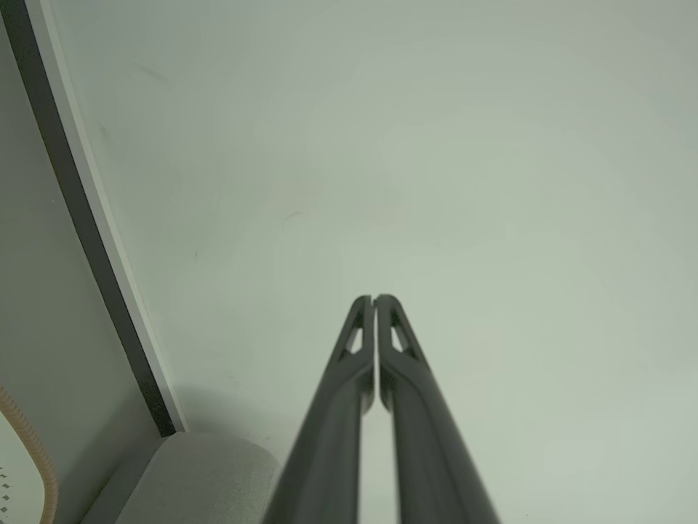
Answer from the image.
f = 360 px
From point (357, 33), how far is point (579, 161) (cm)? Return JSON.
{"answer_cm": 37.2}
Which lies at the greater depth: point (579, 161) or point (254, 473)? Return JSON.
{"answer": "point (254, 473)"}
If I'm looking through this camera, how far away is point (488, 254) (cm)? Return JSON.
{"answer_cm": 59.5}
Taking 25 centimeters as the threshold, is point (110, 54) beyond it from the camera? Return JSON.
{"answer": true}
